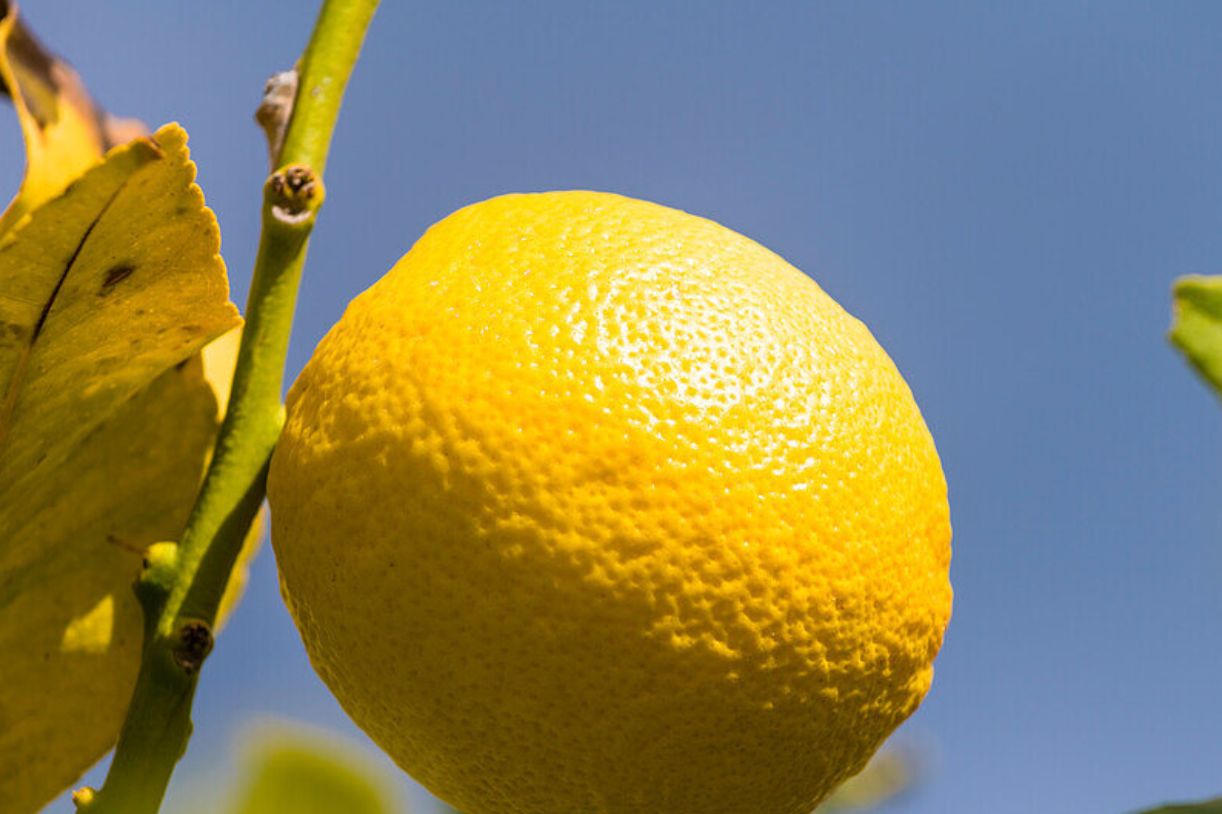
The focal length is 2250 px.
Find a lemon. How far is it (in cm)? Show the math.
Pixel: (613, 527)
Endpoints: (345, 314), (878, 740)
Apparent size = sqrt((878 - 345)^2 + (740 - 314)^2) = 682 px
Physical size ≈ 6.6 cm
Distance from the camera = focal length * physical size / apparent size = 2250 * 6.6 / 682 = 21.8 cm
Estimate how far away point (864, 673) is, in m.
0.224
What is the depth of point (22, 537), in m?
0.222
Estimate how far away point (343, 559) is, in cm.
21.6
